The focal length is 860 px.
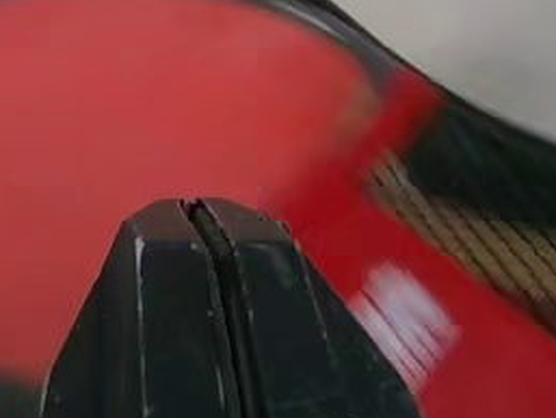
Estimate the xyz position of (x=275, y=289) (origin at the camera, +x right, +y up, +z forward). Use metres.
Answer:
(0.000, -0.007, 0.075)

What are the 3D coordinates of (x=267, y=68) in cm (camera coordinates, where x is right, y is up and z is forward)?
(-0.3, 3.9, 23.8)

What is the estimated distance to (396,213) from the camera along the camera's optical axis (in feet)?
0.636

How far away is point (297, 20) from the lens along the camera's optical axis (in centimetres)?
25.3

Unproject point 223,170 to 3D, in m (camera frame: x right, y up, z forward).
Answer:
(-0.014, 0.009, 0.208)

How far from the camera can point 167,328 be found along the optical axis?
6.9 cm

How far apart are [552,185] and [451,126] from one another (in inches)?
1.09

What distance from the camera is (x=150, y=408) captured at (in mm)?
62

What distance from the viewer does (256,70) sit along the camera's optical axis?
0.237 meters

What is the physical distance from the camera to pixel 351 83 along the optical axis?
0.231m

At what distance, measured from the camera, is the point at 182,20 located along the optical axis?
0.254m

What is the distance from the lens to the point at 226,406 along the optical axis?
6.4cm

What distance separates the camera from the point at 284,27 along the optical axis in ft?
0.822
